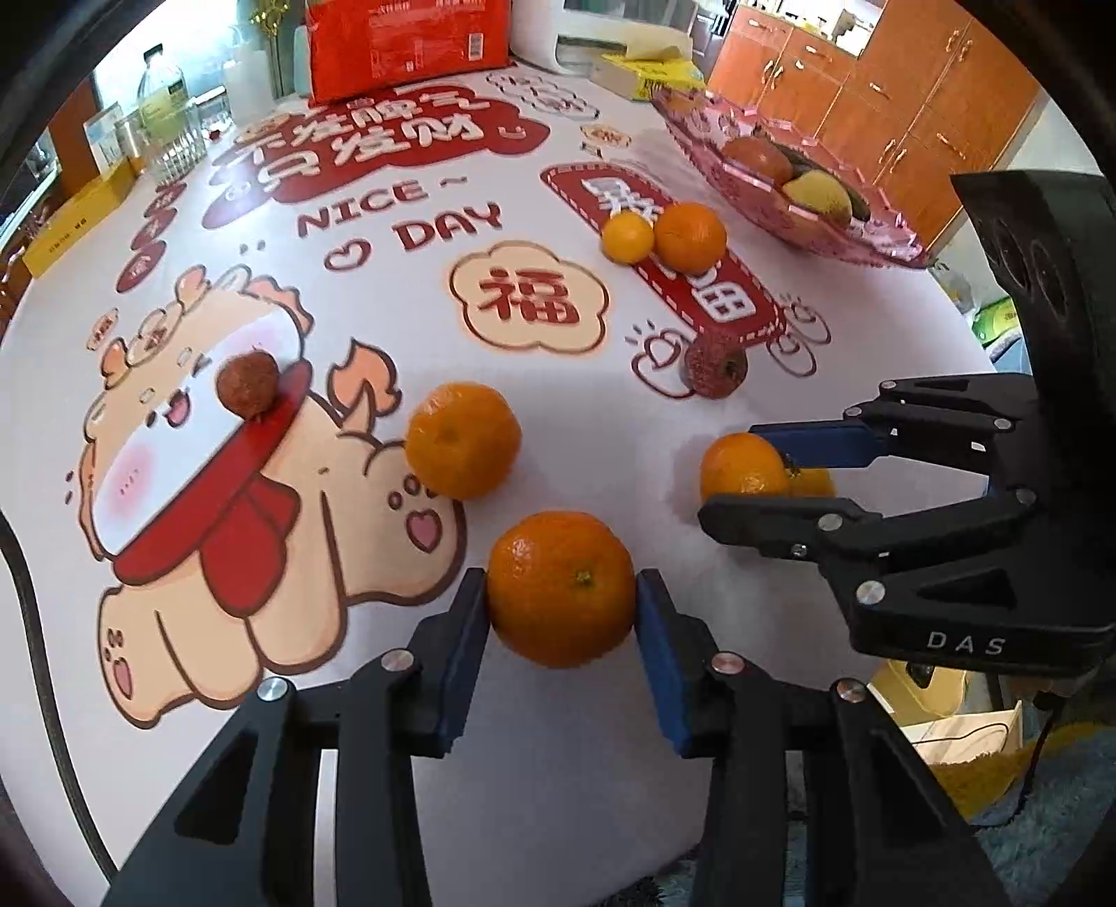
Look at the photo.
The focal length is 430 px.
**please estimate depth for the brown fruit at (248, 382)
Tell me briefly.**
The brown fruit at (248, 382) sits 5.5 inches from the camera.

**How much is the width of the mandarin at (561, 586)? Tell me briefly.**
Edge to edge, the mandarin at (561, 586) spans 1.6 inches.

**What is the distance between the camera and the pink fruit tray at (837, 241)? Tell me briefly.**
The camera is separated from the pink fruit tray at (837, 241) by 8.0 inches.

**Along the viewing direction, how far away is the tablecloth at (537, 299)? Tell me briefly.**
From where the picture was taken, the tablecloth at (537, 299) is about 8.2 inches away.

